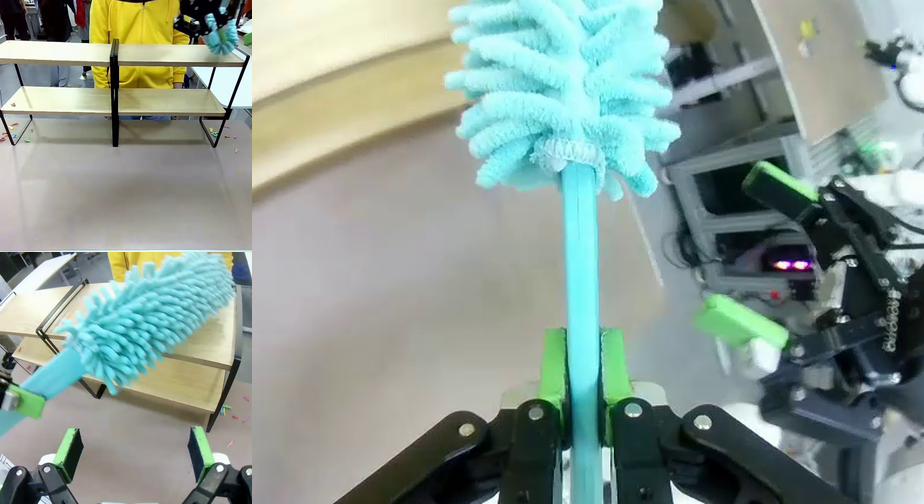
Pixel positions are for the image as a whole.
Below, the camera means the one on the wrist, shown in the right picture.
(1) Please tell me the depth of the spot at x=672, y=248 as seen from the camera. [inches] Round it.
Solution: About 78 inches.
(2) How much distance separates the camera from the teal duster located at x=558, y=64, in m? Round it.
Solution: About 0.12 metres.
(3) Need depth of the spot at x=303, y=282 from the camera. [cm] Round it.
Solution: About 44 centimetres.
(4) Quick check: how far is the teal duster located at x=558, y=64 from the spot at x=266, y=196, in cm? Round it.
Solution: About 49 centimetres.
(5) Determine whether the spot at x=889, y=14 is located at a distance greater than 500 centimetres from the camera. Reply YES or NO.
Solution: NO.
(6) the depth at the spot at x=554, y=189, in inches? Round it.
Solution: About 25 inches.
